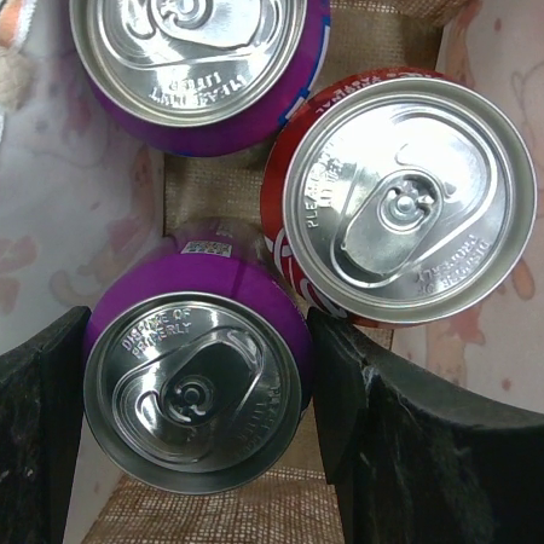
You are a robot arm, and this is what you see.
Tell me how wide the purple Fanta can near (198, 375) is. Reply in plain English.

Something like 58 millimetres.

